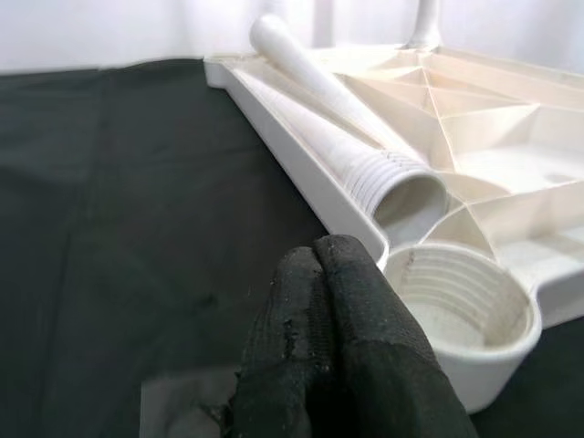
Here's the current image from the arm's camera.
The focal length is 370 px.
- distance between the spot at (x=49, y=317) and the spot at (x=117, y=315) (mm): 31
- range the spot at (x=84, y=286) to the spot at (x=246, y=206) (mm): 110
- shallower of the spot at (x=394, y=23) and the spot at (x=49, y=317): spot at (x=49, y=317)
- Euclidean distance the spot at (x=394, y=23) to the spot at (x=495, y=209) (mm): 636
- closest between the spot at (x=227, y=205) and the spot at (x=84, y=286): spot at (x=84, y=286)
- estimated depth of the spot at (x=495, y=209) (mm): 198
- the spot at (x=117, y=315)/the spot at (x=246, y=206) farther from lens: spot at (x=246, y=206)
